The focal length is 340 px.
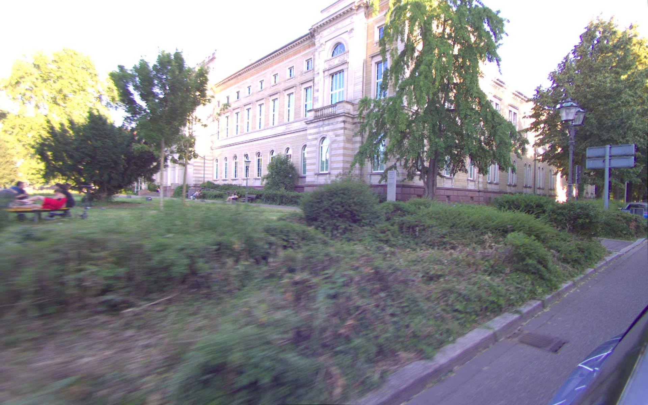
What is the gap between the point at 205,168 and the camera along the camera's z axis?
5504 centimetres

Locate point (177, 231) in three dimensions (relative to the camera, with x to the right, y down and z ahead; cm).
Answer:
(-186, 42, 439)

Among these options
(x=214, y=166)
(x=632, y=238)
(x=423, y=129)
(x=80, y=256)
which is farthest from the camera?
(x=214, y=166)

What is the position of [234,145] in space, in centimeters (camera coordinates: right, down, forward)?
(-1254, -755, 4948)

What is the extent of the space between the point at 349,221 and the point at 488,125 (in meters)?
12.6

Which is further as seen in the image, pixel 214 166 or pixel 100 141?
pixel 214 166

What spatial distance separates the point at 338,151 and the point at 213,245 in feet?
87.5

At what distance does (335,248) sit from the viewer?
6986 mm

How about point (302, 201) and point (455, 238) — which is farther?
point (302, 201)

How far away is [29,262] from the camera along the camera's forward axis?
3.01 m

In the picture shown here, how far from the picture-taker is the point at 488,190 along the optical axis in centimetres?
3939

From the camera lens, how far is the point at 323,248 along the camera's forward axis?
21.4 feet

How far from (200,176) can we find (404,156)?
39.9 m

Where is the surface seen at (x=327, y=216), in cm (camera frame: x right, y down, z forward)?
(19, 42, 826)

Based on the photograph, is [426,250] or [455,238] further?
[455,238]

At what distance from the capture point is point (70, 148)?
21049mm

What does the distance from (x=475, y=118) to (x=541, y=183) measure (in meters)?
44.9

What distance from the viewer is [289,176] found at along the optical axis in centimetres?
3685

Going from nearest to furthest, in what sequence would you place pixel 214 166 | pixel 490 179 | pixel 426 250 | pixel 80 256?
pixel 80 256, pixel 426 250, pixel 490 179, pixel 214 166

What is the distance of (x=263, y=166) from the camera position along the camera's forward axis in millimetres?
43449

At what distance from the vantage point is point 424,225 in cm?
828

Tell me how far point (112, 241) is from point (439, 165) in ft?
67.2

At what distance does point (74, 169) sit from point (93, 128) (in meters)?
2.86
